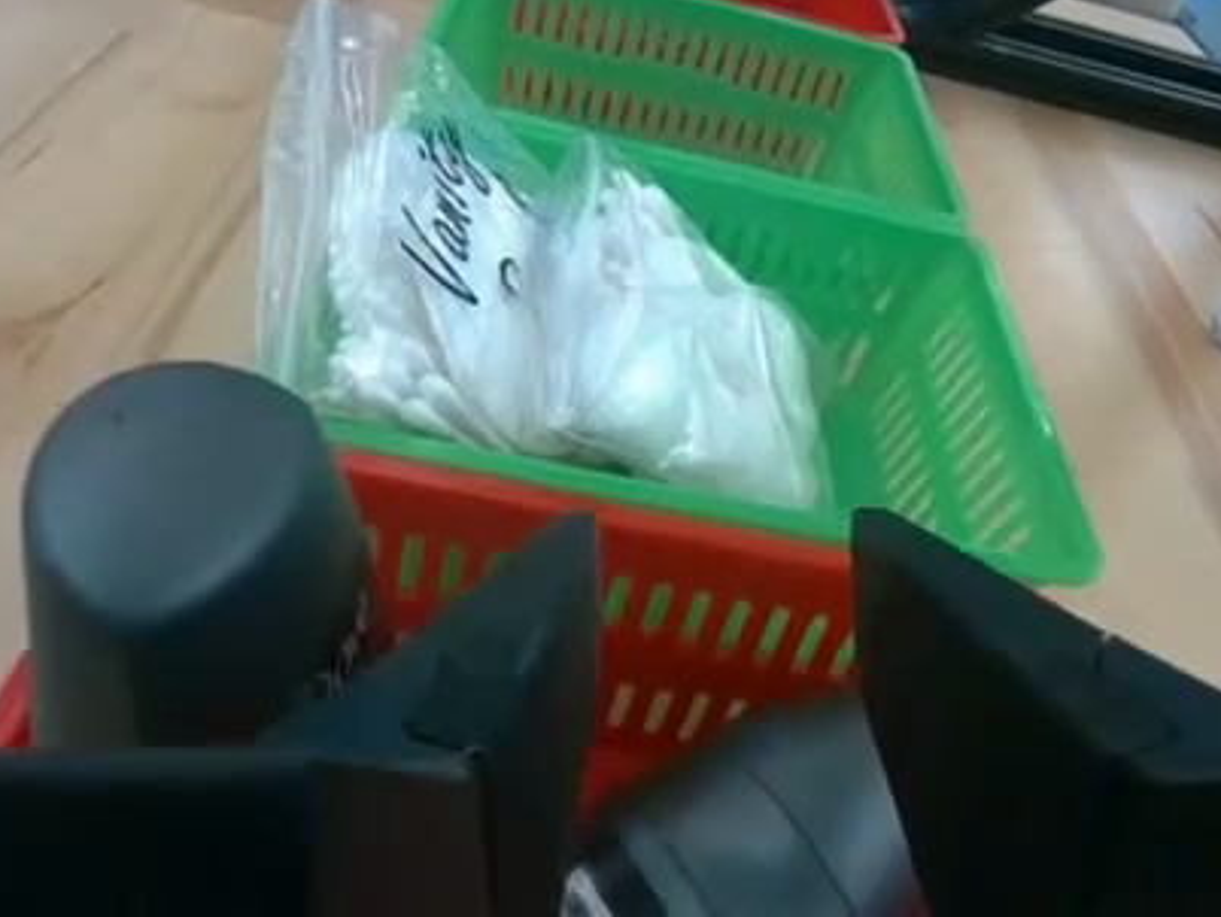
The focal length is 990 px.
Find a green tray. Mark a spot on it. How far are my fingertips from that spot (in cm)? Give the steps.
Where the fingertips would meet: at (741, 552), depth ≈ 11.0 cm
Green tray: at (675, 68), depth ≈ 34.0 cm
Ahead = object depth − fingertip depth = 34.0 − 11.0 = 23.0 cm
Right of the fingertips ≈ -0.1 cm
Down from the fingertips ≈ -12.7 cm
Straight-line distance = √(ahead² + right² + down²) = √(23.0² + (-0.1)² + (-12.7)²) = 26.3 cm
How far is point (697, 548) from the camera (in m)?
0.160
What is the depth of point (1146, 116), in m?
0.501
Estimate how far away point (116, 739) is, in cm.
7.8
